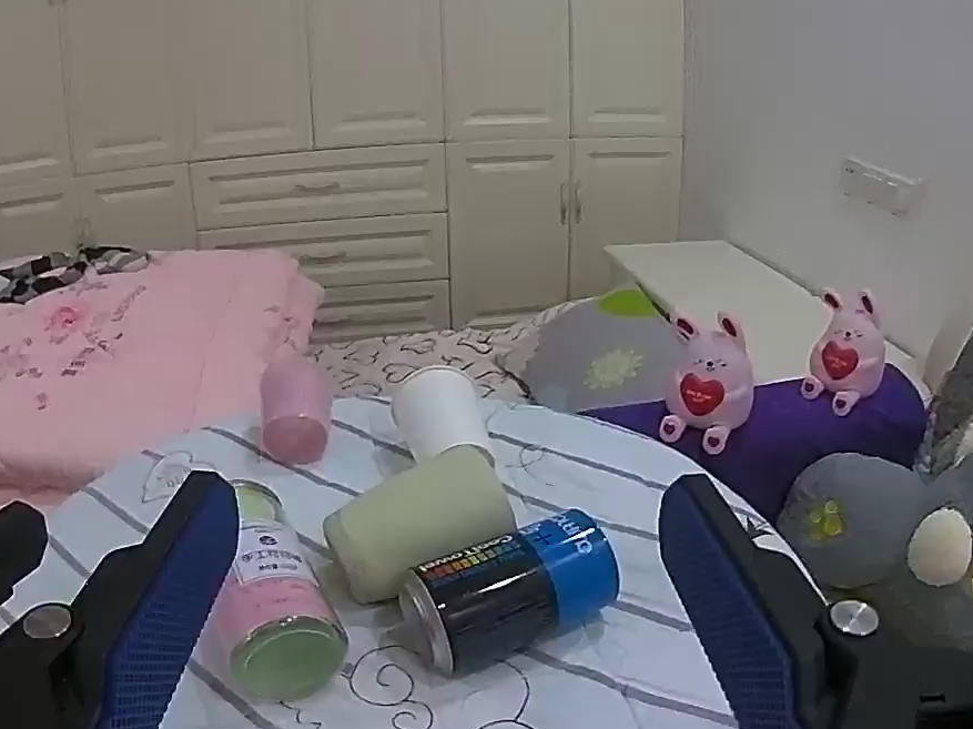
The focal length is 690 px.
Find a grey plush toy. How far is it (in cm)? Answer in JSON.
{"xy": [922, 555], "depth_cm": 60.3}
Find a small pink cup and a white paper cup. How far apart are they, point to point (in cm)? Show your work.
Small pink cup: at (293, 385), depth ~ 54.7 cm
White paper cup: at (435, 409), depth ~ 50.6 cm
Offset in the image plane ~ 11.7 cm
Depth offset = 54.7 - 50.6 = 4.1 cm
Distance = sqrt(offset in the image plane**2 + depth offset**2) = sqrt(11.7**2 + 4.1**2) = 12.4 cm
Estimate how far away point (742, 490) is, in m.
0.78
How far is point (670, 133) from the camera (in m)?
2.13
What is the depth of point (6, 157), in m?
1.86
